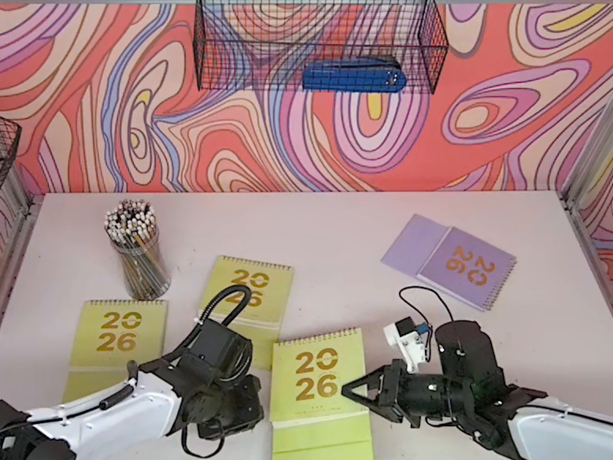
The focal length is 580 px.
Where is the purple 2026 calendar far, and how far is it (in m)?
(451, 259), 1.102 m
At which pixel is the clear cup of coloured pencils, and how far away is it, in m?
(132, 226), 0.927 m
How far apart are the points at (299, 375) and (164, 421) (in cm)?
31.3
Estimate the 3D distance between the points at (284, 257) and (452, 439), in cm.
43.9
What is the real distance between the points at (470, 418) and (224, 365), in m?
0.307
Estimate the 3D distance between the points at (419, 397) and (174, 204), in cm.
70.2
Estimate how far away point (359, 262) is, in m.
1.111
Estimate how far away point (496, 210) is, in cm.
123.0
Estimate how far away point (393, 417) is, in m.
0.788
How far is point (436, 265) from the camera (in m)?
1.096
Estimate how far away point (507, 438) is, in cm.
64.6
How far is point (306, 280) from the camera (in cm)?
108.6
